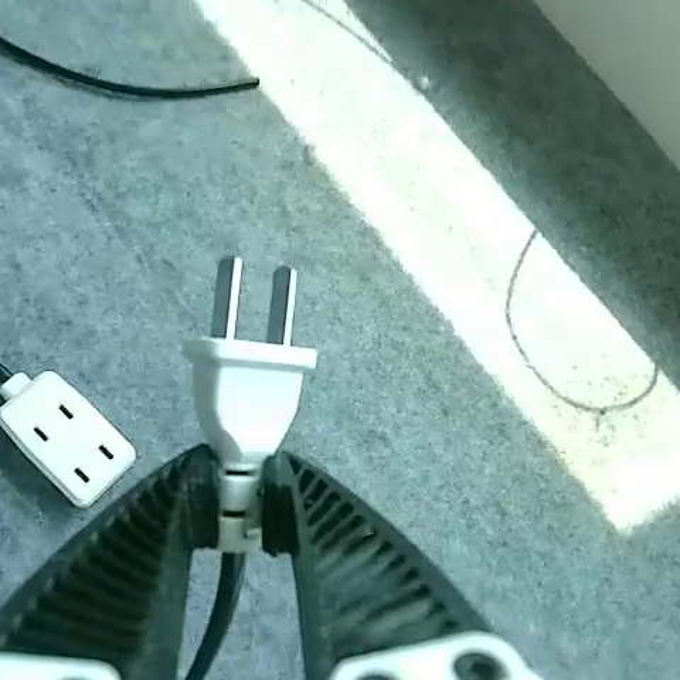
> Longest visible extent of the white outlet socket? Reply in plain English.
Taking its longest dimension, the white outlet socket measures about 5.8 centimeters.
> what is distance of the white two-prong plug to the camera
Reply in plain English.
The camera depth at the white two-prong plug is 12.7 centimeters.
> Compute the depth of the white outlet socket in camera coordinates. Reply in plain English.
Along the camera's viewing axis, the white outlet socket is 23.9 centimeters out.
